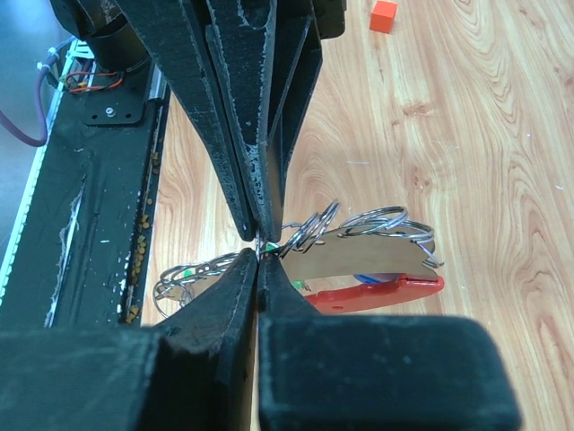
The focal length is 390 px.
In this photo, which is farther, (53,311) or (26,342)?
(53,311)

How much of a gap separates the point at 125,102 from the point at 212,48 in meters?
0.386

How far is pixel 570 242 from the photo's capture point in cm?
36.8

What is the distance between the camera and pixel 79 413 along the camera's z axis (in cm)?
2.9

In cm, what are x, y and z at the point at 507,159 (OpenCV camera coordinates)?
(22.9, -5.9, 40.5)

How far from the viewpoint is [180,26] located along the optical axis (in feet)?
0.325

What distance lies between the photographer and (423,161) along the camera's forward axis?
0.407 m

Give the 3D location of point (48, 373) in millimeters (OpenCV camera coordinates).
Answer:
(-19, 13, 30)

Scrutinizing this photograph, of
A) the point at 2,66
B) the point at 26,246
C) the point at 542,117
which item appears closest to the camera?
the point at 26,246

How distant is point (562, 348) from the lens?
332 mm

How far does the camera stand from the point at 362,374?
0.031 meters

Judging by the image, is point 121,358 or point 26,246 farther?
point 26,246

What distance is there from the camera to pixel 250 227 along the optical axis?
136 mm

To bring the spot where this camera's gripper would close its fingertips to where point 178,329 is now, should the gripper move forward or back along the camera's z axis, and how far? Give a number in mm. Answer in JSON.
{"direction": "back", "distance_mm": 74}

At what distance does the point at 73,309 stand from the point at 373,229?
320mm

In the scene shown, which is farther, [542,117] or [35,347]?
[542,117]

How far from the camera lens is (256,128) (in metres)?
0.115

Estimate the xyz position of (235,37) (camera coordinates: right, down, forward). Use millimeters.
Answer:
(-14, -47, 100)

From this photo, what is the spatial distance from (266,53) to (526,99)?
0.438m

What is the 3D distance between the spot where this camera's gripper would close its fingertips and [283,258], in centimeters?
0.9

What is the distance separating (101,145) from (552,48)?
0.539 metres

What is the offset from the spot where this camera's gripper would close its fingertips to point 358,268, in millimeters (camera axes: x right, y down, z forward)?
(40, 5, 11)

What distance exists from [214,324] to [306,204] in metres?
0.317

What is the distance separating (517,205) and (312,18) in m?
0.338

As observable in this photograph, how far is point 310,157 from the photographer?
0.413 meters

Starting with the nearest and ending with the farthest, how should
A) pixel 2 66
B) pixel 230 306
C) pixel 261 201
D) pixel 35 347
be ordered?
1. pixel 35 347
2. pixel 230 306
3. pixel 261 201
4. pixel 2 66

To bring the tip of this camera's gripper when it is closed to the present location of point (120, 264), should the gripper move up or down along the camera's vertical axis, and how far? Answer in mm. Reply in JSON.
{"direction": "down", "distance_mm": 31}
